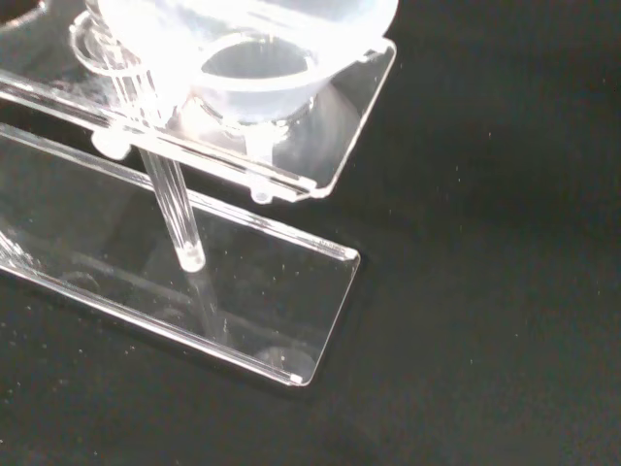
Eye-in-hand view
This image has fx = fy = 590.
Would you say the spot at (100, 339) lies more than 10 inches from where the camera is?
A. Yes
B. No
A
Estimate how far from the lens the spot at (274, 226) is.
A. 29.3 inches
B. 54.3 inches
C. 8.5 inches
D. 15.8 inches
D
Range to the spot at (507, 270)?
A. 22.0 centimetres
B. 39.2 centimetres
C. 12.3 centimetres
B
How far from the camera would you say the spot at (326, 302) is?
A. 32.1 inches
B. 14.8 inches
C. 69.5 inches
B
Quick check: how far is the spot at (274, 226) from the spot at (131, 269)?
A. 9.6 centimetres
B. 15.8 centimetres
A
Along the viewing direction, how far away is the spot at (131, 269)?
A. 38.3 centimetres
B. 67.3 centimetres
A
